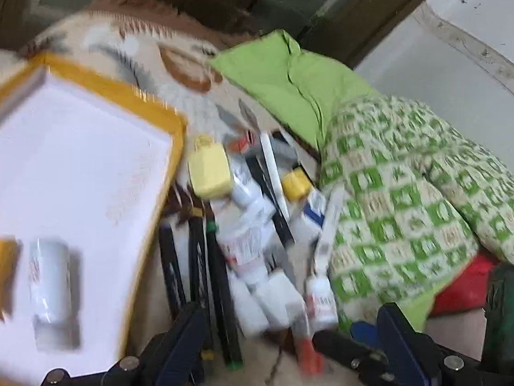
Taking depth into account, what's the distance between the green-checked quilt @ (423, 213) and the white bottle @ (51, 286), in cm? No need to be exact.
42 cm
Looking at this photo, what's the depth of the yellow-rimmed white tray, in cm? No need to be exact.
21 cm
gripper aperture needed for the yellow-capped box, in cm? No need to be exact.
4 cm
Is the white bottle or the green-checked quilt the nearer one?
the white bottle
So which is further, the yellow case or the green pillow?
the green pillow
